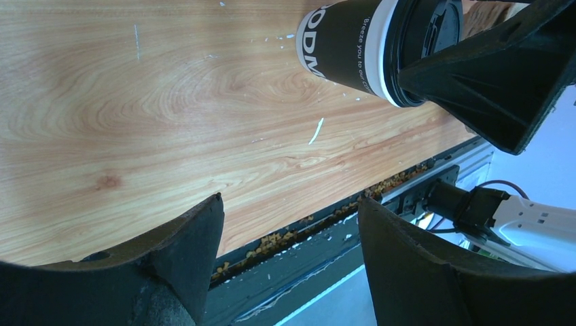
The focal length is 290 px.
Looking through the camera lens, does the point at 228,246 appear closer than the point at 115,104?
No

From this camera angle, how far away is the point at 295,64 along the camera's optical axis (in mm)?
287

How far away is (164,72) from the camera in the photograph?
219 millimetres

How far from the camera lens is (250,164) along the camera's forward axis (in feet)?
0.970

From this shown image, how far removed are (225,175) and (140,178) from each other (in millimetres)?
75

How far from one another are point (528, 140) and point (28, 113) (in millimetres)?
282

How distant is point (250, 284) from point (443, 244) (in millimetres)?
309

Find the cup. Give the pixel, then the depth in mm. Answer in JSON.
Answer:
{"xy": [346, 43], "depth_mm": 223}

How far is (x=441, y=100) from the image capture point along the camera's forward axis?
0.175 m

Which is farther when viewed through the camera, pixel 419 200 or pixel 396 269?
pixel 419 200

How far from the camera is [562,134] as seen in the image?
24.79 inches

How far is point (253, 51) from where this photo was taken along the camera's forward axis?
0.256m

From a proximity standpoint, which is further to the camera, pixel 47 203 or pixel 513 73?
pixel 47 203

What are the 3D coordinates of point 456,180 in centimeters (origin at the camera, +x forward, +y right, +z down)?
(62.8, 35.0, 3.3)

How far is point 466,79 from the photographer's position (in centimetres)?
15.2

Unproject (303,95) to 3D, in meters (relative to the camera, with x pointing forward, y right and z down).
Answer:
(0.307, 0.010, -0.073)

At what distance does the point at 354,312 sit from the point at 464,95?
50.4 centimetres

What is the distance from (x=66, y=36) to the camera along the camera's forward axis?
17.8cm
